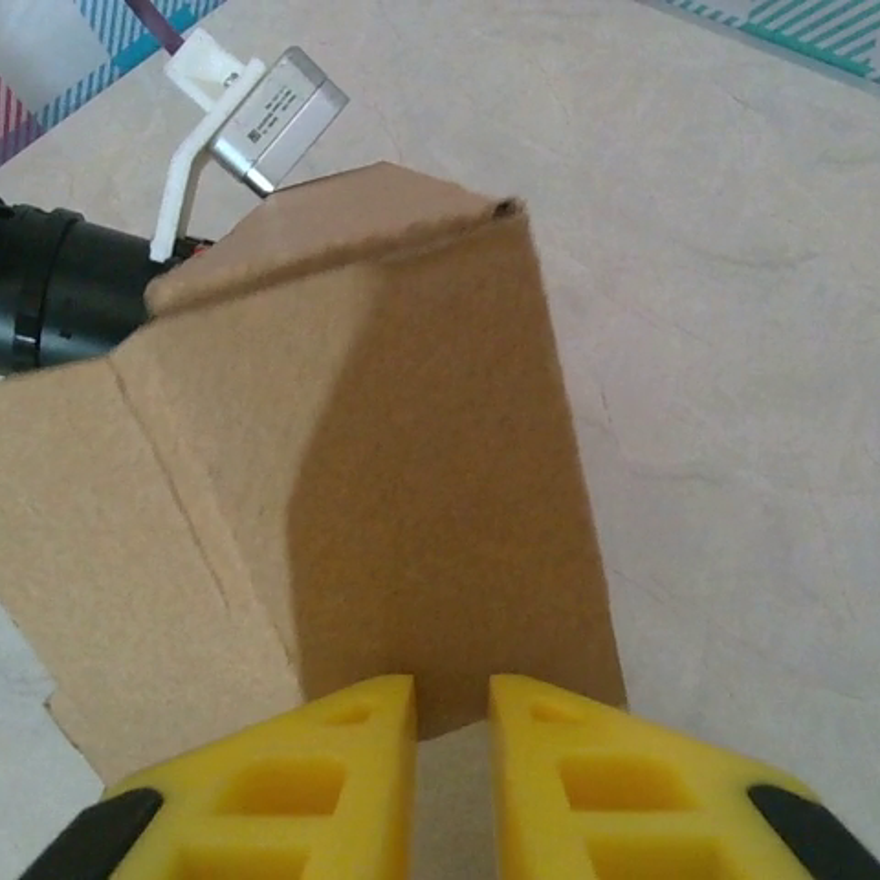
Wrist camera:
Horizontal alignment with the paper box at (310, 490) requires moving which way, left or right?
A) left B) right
A) left
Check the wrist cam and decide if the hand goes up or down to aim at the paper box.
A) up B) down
A) up
